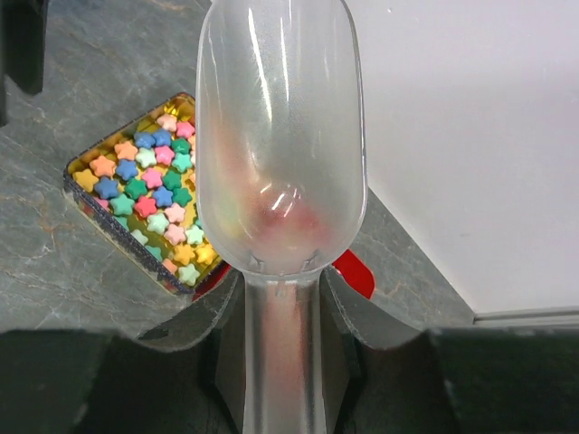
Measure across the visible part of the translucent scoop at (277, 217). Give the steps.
True span ≈ 5.9 cm
Edges: (200, 217), (362, 217)
Span in pixels = 362 - 200 = 162 px
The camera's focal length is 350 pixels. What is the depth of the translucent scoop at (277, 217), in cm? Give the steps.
Depth = focal length · true span / span in pixels = 350 · 5.9 / 162 = 12.7 cm
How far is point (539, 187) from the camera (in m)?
0.50
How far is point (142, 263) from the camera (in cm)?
36.8
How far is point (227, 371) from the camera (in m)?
0.07
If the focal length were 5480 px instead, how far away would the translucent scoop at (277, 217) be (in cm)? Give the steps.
Depth = focal length · true span / span in pixels = 5480 · 5.9 / 162 = 199.6 cm
